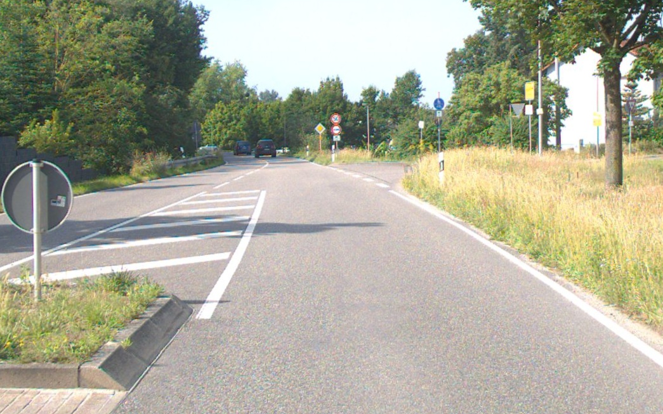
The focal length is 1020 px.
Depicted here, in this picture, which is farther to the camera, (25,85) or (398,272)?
(25,85)

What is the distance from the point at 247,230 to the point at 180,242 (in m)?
1.82

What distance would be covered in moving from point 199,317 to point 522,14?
55.9ft

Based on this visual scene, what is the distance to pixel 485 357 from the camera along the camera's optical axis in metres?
6.81

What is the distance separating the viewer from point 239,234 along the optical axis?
575 inches

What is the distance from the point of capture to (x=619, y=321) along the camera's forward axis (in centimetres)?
801

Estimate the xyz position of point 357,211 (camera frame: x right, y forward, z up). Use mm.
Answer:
(479, 18950, -79)

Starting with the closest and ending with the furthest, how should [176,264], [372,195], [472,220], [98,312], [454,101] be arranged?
1. [98,312]
2. [176,264]
3. [472,220]
4. [372,195]
5. [454,101]

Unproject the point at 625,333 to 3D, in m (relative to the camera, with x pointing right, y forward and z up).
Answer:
(2.17, 7.52, -0.90)

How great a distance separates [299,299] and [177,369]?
8.79 feet

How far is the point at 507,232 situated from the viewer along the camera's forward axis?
48.8 ft

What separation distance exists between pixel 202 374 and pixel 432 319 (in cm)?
241

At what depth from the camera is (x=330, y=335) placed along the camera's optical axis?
7.60 meters

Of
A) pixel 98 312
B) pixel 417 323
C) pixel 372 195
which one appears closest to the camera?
pixel 98 312

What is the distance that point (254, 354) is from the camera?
6.98 metres

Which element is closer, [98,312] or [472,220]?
[98,312]

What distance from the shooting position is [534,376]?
6299mm

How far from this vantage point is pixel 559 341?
731 cm

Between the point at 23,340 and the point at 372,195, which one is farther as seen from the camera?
the point at 372,195

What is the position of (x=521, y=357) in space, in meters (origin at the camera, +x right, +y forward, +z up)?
(1.26, 6.79, -0.95)

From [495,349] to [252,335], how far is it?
5.93 feet

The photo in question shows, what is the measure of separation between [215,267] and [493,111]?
2042 inches

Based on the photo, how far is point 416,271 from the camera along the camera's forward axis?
10.8m
